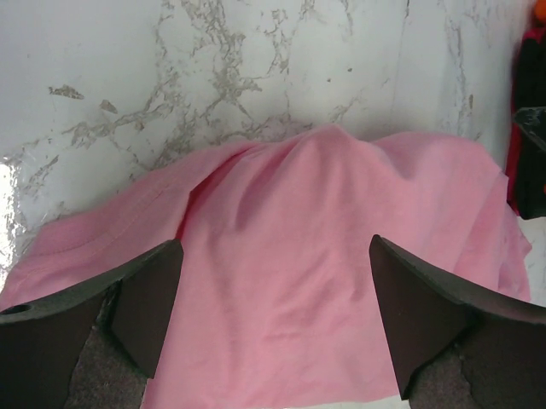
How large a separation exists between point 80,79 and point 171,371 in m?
0.179

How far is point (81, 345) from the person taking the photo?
0.074m

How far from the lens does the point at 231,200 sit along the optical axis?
0.188 meters

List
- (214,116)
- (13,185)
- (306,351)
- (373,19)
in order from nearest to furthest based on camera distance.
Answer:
(13,185) → (214,116) → (306,351) → (373,19)

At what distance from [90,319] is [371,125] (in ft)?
0.837

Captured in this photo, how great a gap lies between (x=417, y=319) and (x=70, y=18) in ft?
0.694

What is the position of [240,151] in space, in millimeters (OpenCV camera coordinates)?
(-23, -33, 204)

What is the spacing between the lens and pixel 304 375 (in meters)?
0.255

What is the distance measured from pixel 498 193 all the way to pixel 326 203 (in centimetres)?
20.6

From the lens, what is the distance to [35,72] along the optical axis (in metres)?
0.167

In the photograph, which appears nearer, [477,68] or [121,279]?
[121,279]

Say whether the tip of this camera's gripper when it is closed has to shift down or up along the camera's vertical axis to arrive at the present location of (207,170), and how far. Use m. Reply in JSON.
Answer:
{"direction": "up", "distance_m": 0.039}

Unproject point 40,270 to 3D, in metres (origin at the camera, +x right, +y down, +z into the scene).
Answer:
(-0.120, 0.033, 0.167)

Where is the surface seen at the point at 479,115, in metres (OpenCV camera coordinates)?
(0.216, -0.097, 0.354)

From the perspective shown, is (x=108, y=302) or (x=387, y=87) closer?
(x=108, y=302)

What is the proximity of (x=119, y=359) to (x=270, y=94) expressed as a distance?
18.9 centimetres

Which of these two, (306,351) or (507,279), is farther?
(507,279)

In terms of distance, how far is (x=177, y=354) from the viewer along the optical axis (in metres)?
0.204

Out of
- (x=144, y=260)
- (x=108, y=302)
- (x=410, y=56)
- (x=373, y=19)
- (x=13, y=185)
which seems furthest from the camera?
(x=410, y=56)

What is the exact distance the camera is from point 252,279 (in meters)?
0.207

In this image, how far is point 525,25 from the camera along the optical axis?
37.4 centimetres

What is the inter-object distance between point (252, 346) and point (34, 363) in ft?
0.587

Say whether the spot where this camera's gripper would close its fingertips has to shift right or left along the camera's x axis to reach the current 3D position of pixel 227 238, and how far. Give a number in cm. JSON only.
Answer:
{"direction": "left", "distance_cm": 2.7}

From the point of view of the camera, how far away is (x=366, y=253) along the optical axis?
22.3cm

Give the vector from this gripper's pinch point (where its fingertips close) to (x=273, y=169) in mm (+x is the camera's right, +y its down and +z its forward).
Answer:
(-1, -40, 47)

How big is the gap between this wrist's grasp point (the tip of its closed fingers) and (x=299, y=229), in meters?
0.061

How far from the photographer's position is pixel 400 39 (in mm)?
285
